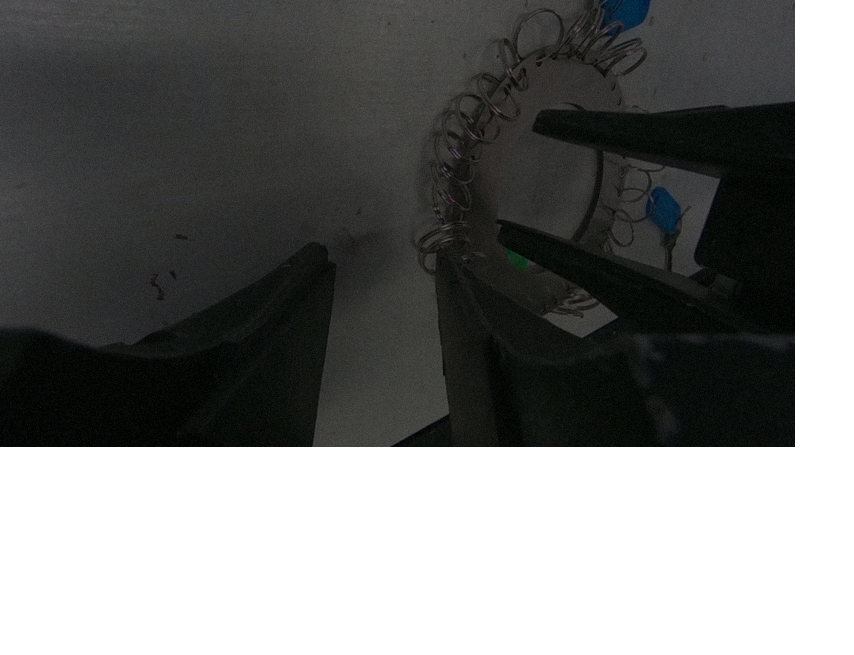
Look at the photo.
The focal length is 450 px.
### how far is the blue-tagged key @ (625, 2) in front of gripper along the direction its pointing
approximately 14 cm

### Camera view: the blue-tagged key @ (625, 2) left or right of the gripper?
right

